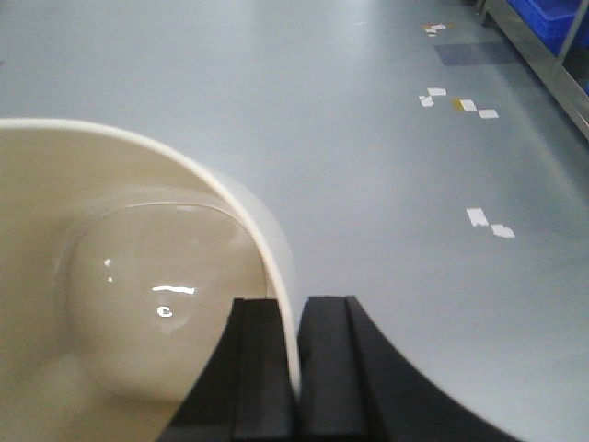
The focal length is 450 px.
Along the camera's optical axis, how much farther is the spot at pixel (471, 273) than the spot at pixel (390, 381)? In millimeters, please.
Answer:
1143 mm.
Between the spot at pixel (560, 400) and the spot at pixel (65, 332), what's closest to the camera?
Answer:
The spot at pixel (65, 332).
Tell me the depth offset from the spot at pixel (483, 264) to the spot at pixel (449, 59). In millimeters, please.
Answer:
687 mm.
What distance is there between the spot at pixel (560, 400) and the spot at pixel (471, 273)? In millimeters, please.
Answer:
345 mm.
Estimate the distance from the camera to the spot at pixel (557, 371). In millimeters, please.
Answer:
1043 mm.
